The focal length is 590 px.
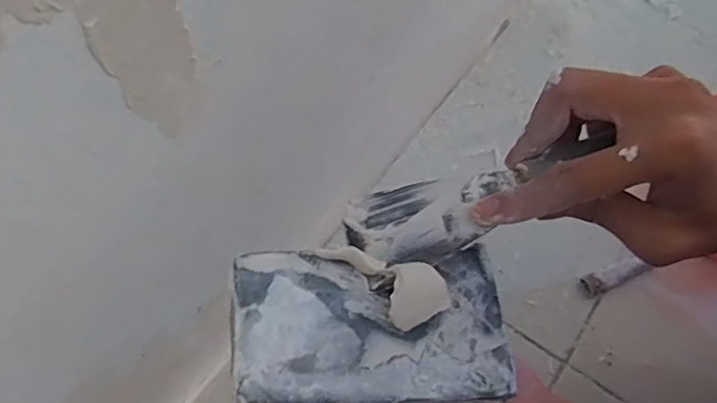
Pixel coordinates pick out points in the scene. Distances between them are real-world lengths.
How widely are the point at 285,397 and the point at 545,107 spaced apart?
0.565ft

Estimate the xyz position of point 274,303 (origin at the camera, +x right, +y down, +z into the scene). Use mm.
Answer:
(-37, 45, 259)

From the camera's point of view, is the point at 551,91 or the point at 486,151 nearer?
the point at 551,91

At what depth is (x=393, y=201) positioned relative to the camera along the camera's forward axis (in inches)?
11.47

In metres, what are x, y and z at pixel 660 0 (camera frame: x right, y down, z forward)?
(0.482, -0.321, 0.947)

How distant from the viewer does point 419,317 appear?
0.265 metres

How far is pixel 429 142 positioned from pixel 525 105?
0.158 metres

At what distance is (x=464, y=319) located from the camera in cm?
28.1

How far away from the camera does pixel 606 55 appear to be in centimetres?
90.1

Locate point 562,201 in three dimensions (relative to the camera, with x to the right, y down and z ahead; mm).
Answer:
(91, 0, 265)

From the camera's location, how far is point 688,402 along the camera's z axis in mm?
646

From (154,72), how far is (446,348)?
0.188 meters

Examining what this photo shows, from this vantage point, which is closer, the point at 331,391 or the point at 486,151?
the point at 331,391

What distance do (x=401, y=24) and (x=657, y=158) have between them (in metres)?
0.313

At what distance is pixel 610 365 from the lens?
0.661m

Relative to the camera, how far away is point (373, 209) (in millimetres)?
290

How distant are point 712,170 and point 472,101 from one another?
23.40 inches

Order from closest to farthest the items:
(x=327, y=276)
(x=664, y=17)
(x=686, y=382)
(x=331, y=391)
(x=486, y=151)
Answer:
(x=331, y=391)
(x=327, y=276)
(x=686, y=382)
(x=486, y=151)
(x=664, y=17)

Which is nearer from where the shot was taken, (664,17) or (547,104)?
(547,104)

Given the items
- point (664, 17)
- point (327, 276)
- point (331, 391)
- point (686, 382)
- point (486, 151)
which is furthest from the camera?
point (664, 17)

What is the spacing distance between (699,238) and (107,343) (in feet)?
1.192

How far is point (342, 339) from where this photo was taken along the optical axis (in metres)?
0.259

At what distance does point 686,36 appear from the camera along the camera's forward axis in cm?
92.6
